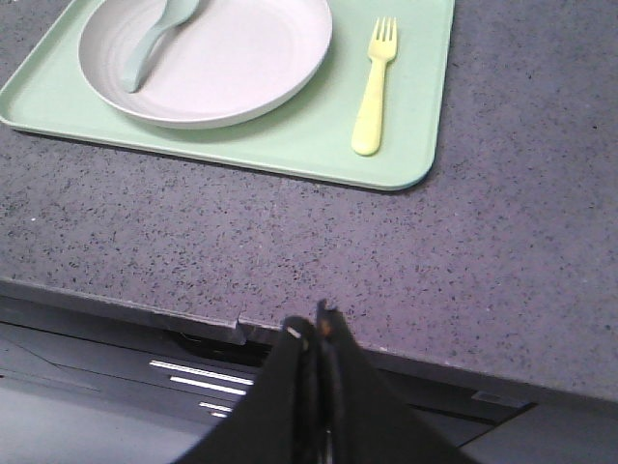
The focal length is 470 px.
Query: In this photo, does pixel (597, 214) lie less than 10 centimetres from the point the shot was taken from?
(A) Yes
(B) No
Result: B
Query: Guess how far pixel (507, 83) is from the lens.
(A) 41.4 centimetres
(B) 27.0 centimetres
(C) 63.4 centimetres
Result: A
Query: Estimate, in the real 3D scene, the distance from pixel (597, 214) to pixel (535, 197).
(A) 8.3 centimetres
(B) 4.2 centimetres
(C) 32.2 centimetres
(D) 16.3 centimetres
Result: B
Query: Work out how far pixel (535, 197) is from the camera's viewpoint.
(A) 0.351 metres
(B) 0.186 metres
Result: A
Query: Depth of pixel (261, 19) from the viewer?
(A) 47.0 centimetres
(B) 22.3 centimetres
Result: A
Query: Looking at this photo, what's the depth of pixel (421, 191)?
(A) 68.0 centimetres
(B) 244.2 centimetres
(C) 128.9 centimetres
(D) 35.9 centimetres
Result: D
